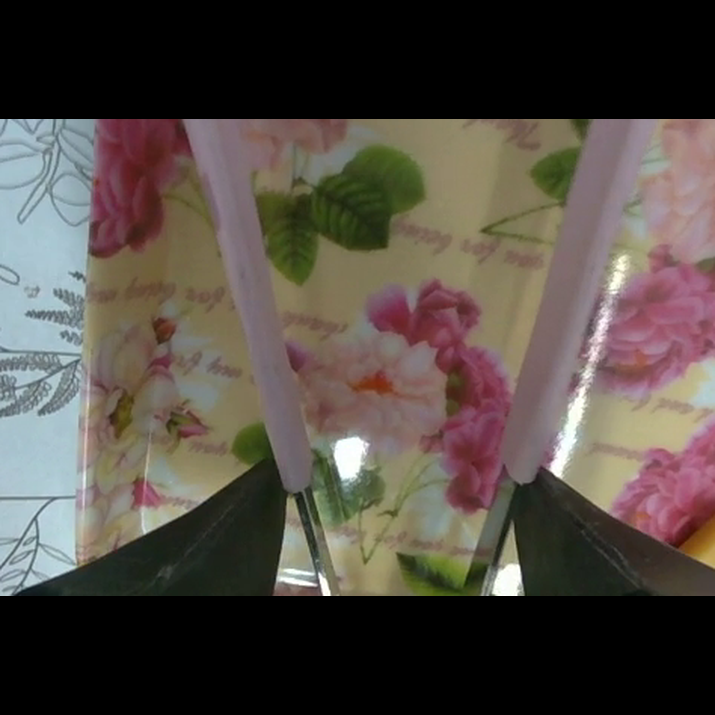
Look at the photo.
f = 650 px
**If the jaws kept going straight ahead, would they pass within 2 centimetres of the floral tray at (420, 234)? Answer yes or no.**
No

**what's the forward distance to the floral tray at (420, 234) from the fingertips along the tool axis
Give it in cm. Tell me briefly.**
Roughly 2.6 centimetres.

